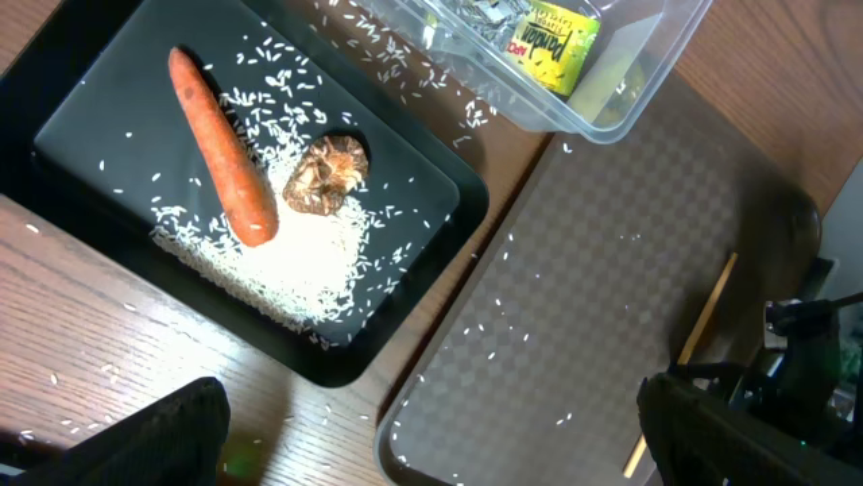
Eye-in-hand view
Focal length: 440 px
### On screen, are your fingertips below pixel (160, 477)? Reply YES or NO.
NO

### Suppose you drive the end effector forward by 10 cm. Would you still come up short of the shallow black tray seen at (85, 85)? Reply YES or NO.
YES

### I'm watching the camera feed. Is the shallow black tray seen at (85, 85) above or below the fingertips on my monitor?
above

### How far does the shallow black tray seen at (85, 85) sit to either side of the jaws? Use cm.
22.4 cm to the left

